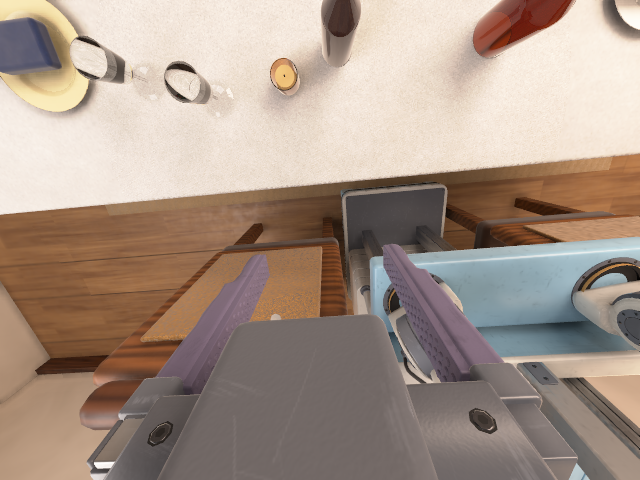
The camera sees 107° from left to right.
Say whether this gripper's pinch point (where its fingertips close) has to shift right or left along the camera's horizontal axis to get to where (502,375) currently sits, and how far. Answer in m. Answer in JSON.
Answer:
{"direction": "right", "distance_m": 0.047}

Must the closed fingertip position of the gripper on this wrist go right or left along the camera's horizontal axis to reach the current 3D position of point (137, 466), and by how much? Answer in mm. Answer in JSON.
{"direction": "left", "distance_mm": 39}

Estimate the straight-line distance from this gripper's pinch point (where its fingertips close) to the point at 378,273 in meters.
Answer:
0.323

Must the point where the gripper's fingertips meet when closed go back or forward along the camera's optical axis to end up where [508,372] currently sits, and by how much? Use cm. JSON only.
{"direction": "back", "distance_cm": 10.2}

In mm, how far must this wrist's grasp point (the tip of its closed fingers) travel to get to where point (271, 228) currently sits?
1460

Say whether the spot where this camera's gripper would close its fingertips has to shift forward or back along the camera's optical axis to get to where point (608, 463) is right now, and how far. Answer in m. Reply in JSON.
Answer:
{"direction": "forward", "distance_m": 0.133}

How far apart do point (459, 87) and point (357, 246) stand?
0.876 metres

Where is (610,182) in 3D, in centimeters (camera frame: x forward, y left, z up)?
(143.4, -174.6, 34.6)

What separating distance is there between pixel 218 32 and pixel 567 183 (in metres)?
1.952

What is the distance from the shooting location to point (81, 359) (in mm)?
2007

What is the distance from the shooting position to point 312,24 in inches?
23.58

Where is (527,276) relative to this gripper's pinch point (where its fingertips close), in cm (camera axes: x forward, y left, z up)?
(29.4, -39.8, -5.6)

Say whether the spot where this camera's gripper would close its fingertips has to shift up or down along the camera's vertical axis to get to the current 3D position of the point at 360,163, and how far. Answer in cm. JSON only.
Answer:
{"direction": "up", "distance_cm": 24.3}

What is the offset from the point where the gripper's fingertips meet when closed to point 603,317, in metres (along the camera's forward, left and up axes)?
(0.259, -0.504, -0.124)

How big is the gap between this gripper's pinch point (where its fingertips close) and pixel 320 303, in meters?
0.492

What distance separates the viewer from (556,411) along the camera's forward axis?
0.365 metres

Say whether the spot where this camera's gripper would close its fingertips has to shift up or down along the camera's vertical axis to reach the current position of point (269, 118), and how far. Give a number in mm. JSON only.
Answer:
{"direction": "up", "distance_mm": 359}

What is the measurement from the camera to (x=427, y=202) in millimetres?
1274

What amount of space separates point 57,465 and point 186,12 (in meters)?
2.273

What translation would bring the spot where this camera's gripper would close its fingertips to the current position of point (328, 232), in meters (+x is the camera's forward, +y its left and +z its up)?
(1.093, -0.042, 0.054)
